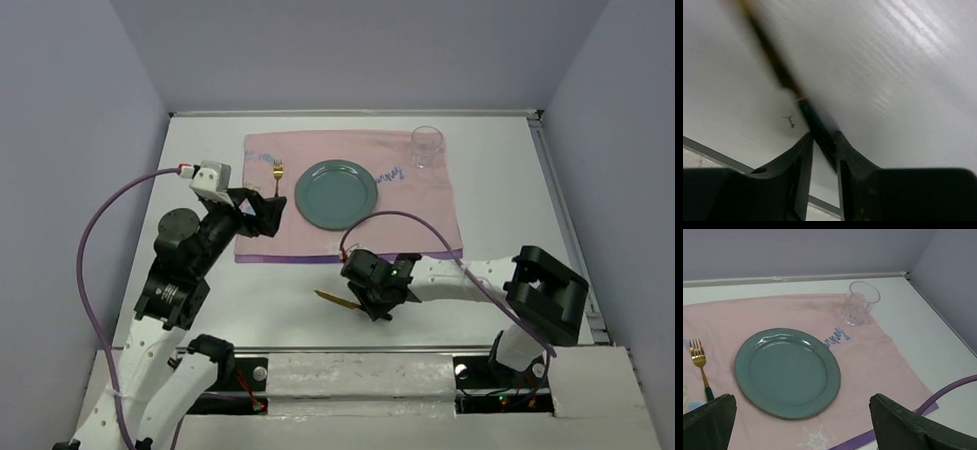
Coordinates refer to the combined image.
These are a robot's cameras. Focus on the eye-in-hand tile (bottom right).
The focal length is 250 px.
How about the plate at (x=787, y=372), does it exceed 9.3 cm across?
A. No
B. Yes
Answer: B
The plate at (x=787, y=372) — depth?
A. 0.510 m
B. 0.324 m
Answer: A
